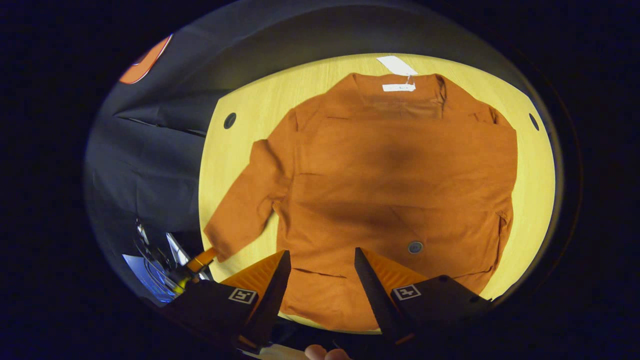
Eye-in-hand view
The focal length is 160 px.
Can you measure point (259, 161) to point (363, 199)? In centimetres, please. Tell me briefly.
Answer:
Just about 20.2 centimeters.
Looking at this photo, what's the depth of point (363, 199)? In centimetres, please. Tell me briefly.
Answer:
About 21.7 centimeters from the camera.
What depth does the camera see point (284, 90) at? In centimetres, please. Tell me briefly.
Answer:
About 30.7 centimeters.
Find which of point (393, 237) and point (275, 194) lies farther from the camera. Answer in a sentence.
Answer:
It would be point (275, 194).
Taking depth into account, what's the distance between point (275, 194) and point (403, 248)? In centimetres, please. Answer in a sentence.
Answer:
The distance is about 23.0 centimeters.
